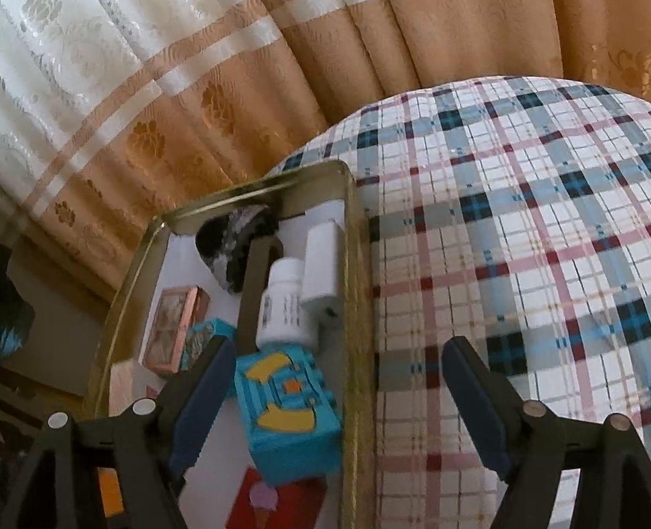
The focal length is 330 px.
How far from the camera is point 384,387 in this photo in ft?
0.56

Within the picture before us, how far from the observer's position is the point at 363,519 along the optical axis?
0.365 feet

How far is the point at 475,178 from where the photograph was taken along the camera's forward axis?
0.22m

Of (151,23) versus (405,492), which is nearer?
(405,492)

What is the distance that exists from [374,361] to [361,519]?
9.1 cm

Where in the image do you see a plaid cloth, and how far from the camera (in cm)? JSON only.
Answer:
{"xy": [575, 285], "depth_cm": 14.8}

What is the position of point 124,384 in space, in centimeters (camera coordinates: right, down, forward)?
(-13.3, 8.0, 17.8)

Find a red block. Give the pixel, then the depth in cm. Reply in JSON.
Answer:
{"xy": [275, 510], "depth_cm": 11.5}

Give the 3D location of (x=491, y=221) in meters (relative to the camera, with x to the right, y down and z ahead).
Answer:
(0.110, -0.028, 0.198)

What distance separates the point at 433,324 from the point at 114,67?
1.911ft

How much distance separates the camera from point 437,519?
0.12m

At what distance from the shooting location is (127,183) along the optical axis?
0.57 m

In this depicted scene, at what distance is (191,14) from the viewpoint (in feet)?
1.10

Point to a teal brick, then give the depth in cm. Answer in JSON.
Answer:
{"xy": [291, 414], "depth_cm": 12.6}

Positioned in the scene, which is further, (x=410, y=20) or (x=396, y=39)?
(x=396, y=39)

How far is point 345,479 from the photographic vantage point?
0.11 metres

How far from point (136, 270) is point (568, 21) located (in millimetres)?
551

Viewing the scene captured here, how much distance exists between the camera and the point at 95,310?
1039 millimetres

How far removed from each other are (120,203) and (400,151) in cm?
58.7
